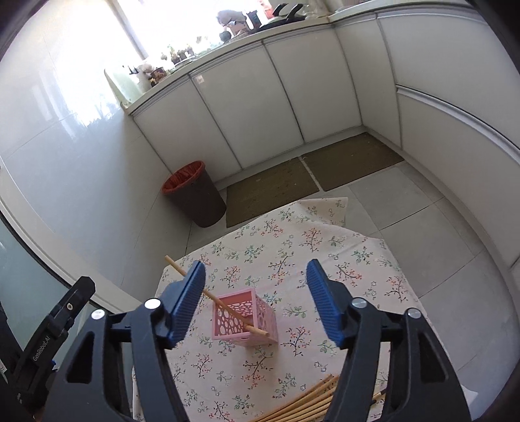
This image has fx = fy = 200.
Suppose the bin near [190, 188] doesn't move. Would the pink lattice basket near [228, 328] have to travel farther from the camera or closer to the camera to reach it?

farther

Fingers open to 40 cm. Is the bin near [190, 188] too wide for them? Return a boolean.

false

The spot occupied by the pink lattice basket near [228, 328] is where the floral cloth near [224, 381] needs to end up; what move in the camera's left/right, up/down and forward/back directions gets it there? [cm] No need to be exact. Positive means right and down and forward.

1, -12, 2

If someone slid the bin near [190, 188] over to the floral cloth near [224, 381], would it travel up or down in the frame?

down

